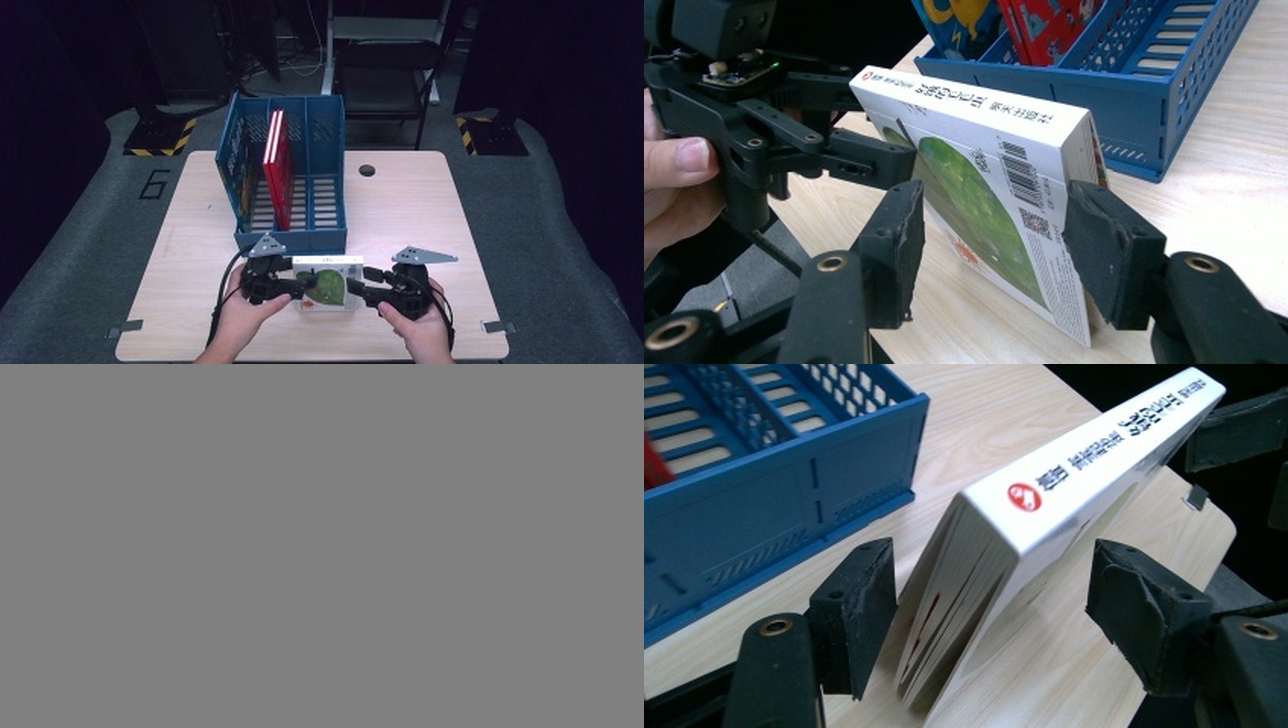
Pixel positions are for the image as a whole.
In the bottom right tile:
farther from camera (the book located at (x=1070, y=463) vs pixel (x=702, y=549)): pixel (x=702, y=549)
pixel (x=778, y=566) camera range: 21cm
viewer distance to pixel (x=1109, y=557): 9cm
